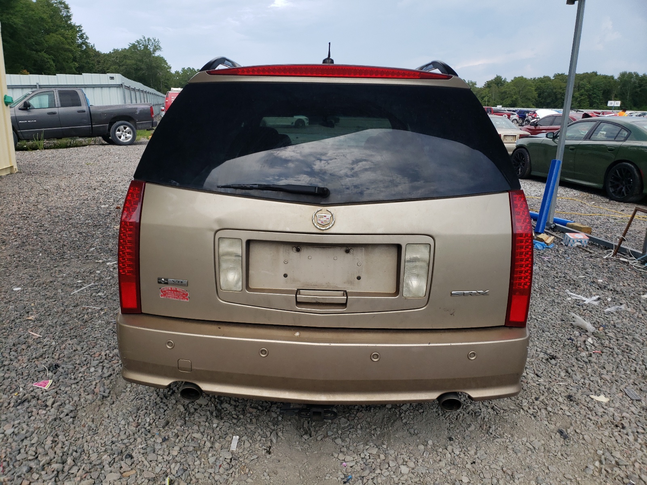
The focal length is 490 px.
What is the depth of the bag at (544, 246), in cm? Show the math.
Edge pixels: (533, 242), (554, 245)
Physical span ~ 24.7 cm
Apparent span = sqrt((554 - 533)**2 + (245 - 242)**2) = 21 px
Distance from the camera = focal length * physical span / apparent span = 490 * 24.7 / 21 = 576.3 cm
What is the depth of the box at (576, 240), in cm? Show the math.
Edge pixels: (563, 239), (588, 239)
Physical span ~ 30.8 cm
Apparent span = 588 - 563 = 25 px
Distance from the camera = focal length * physical span / apparent span = 490 * 30.8 / 25 = 603.7 cm
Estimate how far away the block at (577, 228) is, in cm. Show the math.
Edge pixels: (566, 223), (591, 232)
Physical span ~ 35.1 cm
Apparent span = sqrt((591 - 566)**2 + (232 - 223)**2) = 27 px
Distance from the camera = focal length * physical span / apparent span = 490 * 35.1 / 27 = 637.0 cm
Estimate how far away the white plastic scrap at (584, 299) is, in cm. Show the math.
Edge pixels: (566, 292), (599, 298)
Physical span ~ 29.0 cm
Apparent span = sqrt((599 - 566)**2 + (298 - 292)**2) = 34 px
Distance from the camera = focal length * physical span / apparent span = 490 * 29.0 / 34 = 417.9 cm
